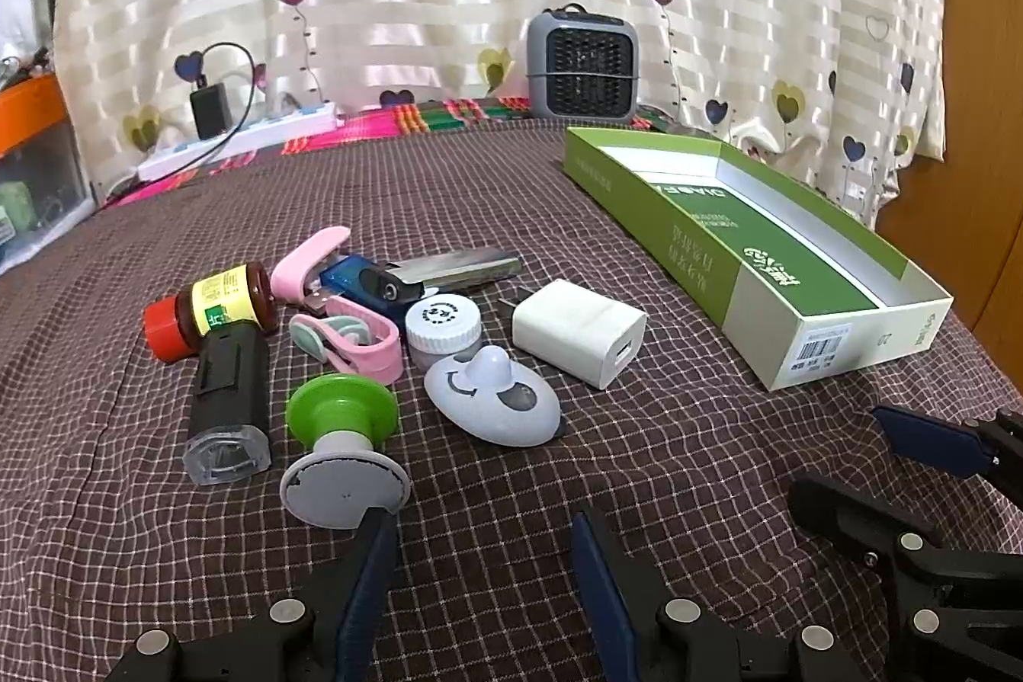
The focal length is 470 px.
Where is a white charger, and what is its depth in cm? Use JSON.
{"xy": [578, 333], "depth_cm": 15.2}
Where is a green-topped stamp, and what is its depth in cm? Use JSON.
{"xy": [342, 451], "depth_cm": 10.6}
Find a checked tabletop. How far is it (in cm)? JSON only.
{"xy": [636, 462], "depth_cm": 13.4}
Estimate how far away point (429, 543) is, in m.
0.118
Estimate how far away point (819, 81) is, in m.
0.457
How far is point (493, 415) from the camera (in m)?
0.127
